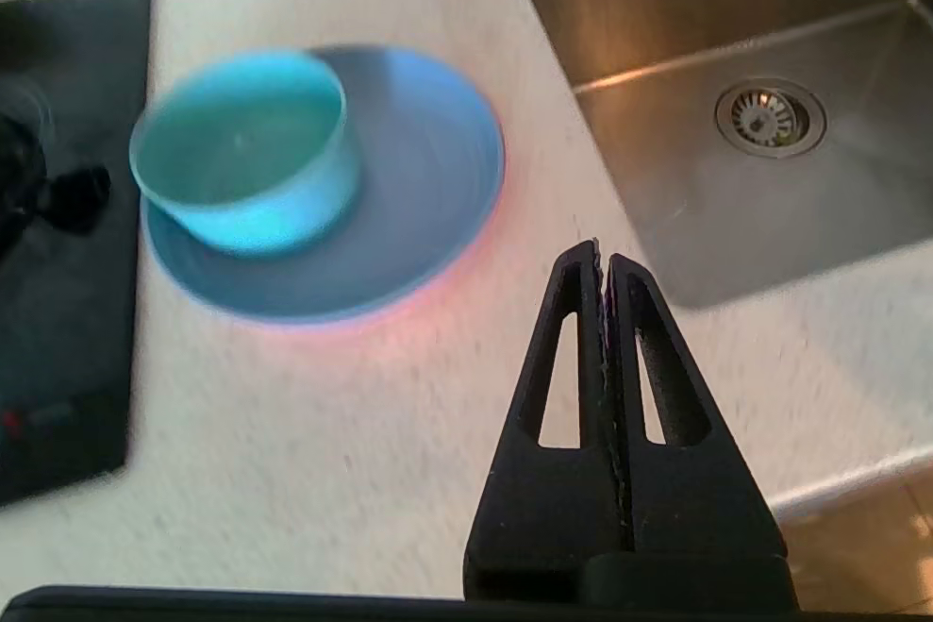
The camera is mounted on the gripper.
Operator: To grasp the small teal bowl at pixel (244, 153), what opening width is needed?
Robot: Looks like 11 centimeters.
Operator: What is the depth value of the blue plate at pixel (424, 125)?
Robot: I'd say 39 centimeters.
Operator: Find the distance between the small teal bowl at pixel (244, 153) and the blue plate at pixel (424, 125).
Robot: That's roughly 11 centimeters.
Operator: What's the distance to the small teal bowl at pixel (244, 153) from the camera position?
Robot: Its depth is about 37 centimeters.
